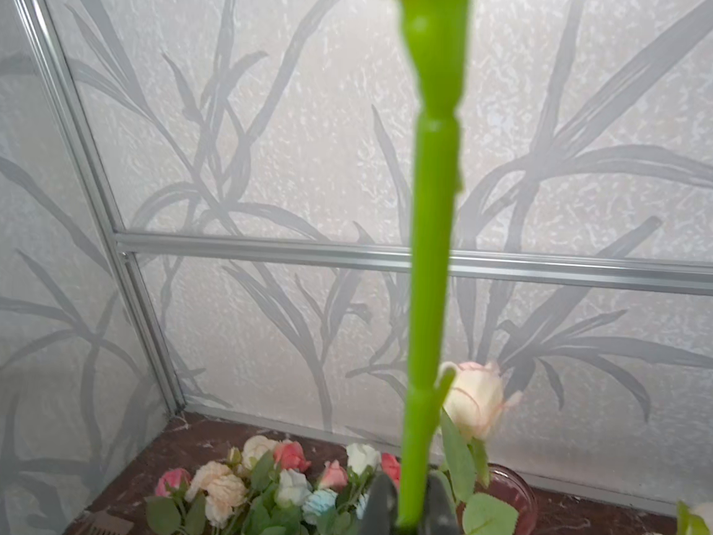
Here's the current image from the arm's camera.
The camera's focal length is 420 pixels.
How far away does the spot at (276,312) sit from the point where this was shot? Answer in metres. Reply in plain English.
Estimated at 0.827m.
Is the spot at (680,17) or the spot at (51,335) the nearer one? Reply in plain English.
The spot at (680,17) is nearer.
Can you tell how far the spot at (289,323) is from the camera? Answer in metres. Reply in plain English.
0.826m, roughly.
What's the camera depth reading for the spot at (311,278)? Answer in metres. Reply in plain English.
Somewhere near 0.760m.
